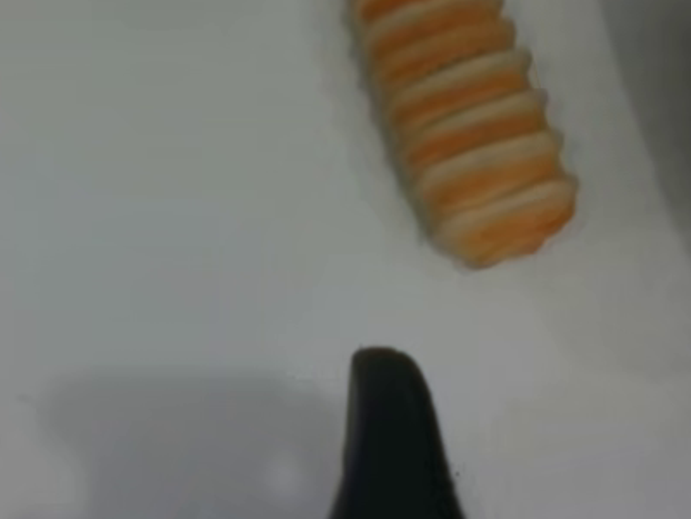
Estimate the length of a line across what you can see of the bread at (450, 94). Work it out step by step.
Physical span ≈ 6.4 cm
Opposite edges: (381, 120), (530, 66)
Span in pixels = √((530 − 381)² + (120 − 66)²) = 158 px
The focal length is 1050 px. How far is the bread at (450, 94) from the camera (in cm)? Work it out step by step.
Depth = focal length × physical span ÷ span in pixels = 1050 × 6.4 ÷ 158 = 42.5 cm
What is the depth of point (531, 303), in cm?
45.0
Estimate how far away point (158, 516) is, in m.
0.429
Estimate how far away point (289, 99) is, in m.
0.475
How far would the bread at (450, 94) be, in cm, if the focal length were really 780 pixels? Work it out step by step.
Depth = focal length × physical span ÷ span in pixels = 780 × 6.4 ÷ 158 = 31.6 cm
